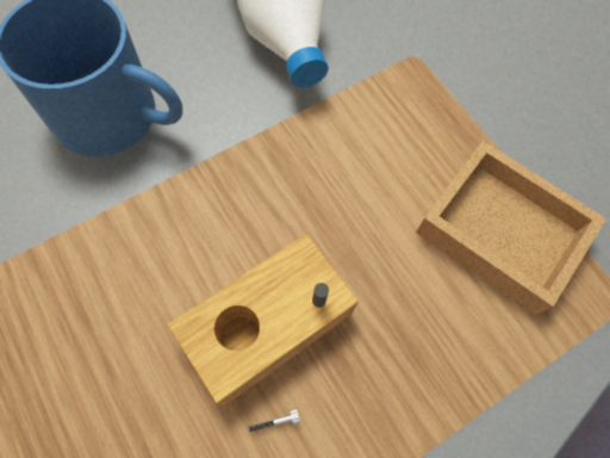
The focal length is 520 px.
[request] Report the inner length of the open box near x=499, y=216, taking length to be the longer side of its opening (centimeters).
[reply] About 8.5 cm.
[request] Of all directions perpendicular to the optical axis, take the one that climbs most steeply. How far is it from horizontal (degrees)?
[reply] About 22 deg.
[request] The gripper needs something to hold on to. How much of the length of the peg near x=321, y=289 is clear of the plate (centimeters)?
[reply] About 2.5 cm.
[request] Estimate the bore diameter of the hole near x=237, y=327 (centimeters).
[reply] About 2.8 cm.
